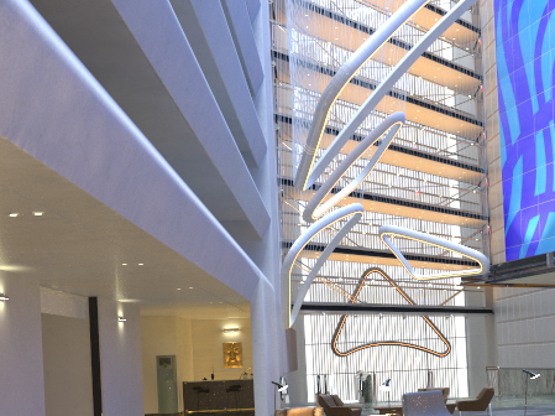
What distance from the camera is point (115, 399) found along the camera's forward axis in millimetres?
27854

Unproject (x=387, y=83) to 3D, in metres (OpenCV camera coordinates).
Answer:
(2.86, -3.18, 28.87)

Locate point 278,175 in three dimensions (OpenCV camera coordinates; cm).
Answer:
(7, -130, 4511)

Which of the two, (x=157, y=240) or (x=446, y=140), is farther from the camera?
(x=446, y=140)

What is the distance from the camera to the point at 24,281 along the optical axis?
20.5 meters

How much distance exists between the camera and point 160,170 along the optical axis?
14267 mm

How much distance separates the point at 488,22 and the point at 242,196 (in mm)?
33473

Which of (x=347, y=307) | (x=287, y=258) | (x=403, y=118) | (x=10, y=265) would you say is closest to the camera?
(x=10, y=265)

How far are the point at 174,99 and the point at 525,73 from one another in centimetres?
2425

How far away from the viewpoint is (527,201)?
3976 centimetres

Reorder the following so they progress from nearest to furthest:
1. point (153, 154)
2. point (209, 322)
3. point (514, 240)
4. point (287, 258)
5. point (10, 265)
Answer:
1. point (153, 154)
2. point (10, 265)
3. point (287, 258)
4. point (514, 240)
5. point (209, 322)

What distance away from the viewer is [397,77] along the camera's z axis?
28.8 m

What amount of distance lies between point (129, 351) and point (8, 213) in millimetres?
17929

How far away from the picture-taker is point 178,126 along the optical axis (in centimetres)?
2391

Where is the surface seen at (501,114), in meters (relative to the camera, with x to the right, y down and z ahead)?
(8.50, -3.52, 41.97)

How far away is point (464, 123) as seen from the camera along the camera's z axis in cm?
5989

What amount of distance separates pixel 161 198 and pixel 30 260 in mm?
3920

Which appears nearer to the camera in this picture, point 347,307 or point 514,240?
point 514,240

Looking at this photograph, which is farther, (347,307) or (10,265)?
(347,307)

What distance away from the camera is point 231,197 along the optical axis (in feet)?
112

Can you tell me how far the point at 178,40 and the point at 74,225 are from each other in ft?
14.5

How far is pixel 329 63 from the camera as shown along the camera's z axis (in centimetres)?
4921

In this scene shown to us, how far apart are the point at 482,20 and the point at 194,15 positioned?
4120cm
